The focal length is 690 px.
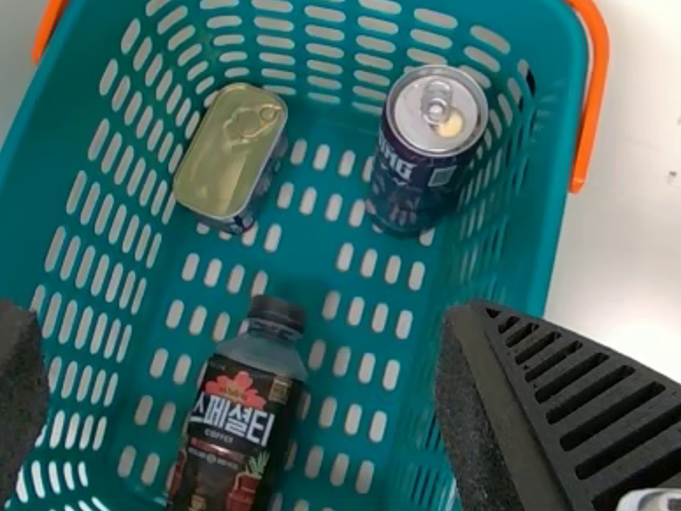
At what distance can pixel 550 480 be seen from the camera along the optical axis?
82 mm

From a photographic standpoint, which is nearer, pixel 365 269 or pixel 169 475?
pixel 169 475

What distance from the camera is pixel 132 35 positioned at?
0.389 metres

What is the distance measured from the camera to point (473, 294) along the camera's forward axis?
392 mm

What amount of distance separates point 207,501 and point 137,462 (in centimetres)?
9.6

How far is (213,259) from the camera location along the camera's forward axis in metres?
0.510

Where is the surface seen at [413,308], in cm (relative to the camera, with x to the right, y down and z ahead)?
(5.2, 3.8, 50.0)

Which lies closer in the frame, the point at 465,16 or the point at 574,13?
the point at 574,13

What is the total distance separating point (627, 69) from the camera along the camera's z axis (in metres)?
0.394

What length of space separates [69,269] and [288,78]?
214mm

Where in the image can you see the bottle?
(236,436)

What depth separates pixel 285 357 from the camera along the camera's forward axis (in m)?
0.434

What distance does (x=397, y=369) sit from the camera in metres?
0.489

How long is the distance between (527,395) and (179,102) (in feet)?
1.354

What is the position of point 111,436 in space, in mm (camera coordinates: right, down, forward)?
(-162, 128, 470)

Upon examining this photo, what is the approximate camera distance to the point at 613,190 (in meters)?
0.376

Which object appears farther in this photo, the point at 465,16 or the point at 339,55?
the point at 339,55

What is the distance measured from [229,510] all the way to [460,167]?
0.787ft
